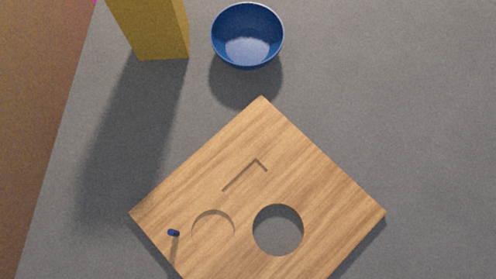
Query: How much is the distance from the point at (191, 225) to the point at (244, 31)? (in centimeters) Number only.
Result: 23.5
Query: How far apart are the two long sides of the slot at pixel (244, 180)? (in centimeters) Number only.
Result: 1.9
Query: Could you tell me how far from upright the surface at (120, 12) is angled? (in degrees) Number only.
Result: 0
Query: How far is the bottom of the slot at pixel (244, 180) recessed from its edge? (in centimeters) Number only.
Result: 0.3
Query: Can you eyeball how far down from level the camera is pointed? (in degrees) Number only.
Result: 72
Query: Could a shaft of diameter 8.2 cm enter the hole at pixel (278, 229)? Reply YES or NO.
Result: NO
